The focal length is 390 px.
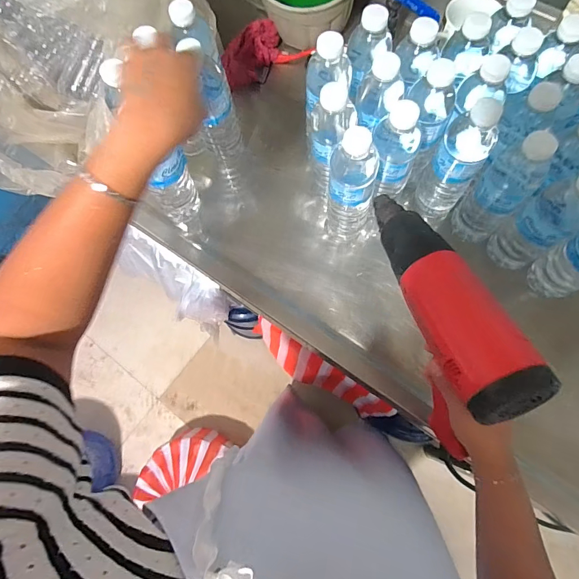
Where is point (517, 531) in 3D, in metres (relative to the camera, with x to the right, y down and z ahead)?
(0.213, 0.225, 0.361)

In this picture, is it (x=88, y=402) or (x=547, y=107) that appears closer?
(x=547, y=107)

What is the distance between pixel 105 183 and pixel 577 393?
634 millimetres

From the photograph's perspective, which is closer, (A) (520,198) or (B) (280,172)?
(A) (520,198)

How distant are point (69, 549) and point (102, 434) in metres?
1.316

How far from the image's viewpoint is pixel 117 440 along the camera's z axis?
135.9 cm

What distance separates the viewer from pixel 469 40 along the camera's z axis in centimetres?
45.9

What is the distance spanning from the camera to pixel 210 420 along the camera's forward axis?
54.53 inches

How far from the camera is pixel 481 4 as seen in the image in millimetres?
562

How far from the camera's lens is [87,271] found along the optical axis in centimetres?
32.2

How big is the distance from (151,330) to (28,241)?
1.197 m

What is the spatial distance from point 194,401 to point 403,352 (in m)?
1.017

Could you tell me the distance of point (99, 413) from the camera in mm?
1369

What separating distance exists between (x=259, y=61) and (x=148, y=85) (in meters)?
0.425

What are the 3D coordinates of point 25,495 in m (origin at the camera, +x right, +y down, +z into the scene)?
(-0.145, 0.113, 0.218)

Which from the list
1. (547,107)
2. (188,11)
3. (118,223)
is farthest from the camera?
(188,11)

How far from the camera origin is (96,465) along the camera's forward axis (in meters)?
1.222

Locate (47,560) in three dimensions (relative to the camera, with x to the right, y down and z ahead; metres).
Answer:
(-0.120, 0.134, 0.198)

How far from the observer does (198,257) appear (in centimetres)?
60.6

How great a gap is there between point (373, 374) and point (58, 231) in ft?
1.385

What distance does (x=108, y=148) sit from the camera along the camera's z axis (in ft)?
1.048

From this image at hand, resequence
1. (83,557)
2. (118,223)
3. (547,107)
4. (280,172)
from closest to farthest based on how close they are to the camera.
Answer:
1. (83,557)
2. (118,223)
3. (547,107)
4. (280,172)

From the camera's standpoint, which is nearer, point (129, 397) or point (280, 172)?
point (280, 172)
